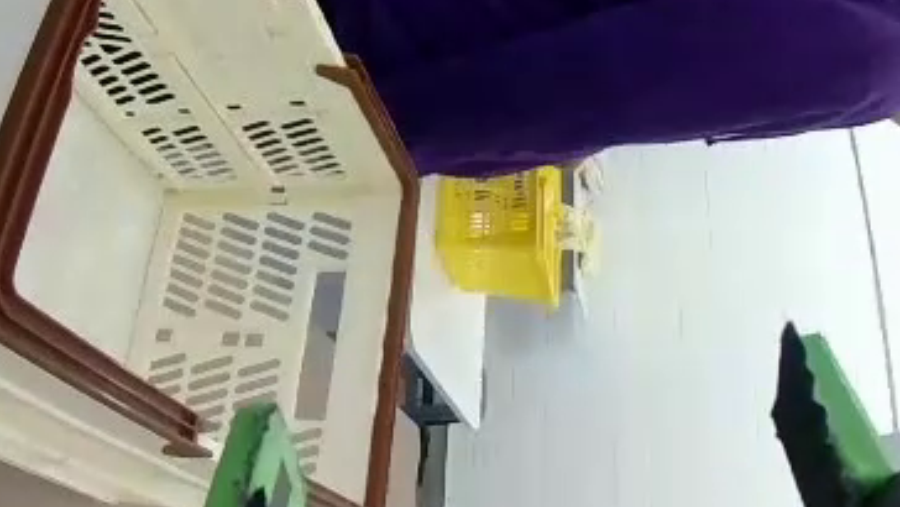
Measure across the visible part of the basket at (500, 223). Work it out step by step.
True span ≈ 22.2 cm
Opposite edges: (436, 233), (557, 237)
Apparent span = √((557 - 436)² + (237 - 233)²) = 121 px
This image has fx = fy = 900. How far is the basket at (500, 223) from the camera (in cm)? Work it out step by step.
Depth = focal length · true span / apparent span = 900 · 22.2 / 121 = 165.1 cm
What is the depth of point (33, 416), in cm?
31.5
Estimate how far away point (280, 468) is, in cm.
13.1
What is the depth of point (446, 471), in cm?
481.7
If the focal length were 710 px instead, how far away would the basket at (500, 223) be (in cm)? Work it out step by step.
Depth = focal length · true span / apparent span = 710 · 22.2 / 121 = 130.3 cm
